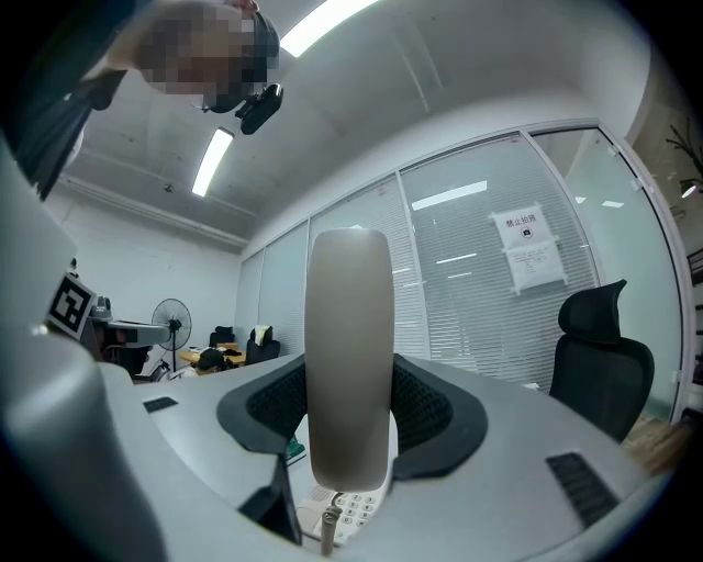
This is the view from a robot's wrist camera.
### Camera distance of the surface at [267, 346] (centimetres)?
156 cm

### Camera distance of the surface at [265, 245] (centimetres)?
241 cm

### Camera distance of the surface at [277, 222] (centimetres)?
234 cm

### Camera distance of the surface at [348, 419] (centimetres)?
7 cm

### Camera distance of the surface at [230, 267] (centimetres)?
294 cm

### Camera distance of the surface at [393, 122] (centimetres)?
138 cm

